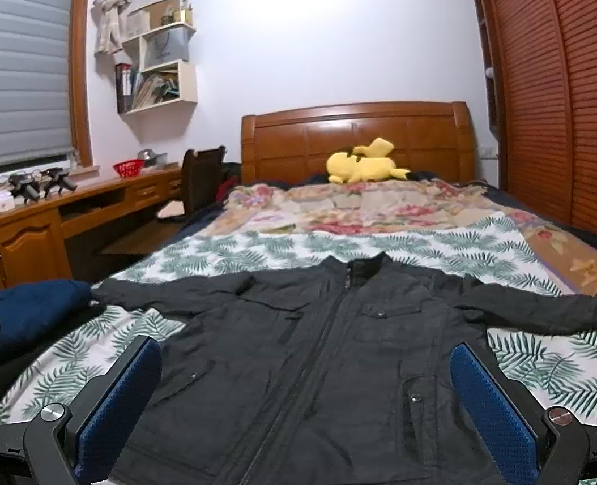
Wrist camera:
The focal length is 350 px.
- What is the Euclidean distance between the surface at (533,210) and the surface at (117,205) (m)?
= 1.95
- Camera-to-surface at (117,205) range (m)?
= 1.65
- Which is nearer to the camera, would you say: the surface at (66,97) or the surface at (15,158)?
= surface at (15,158)
- Can you estimate how far the surface at (401,0) is from the surface at (144,91) (m)?
= 1.85
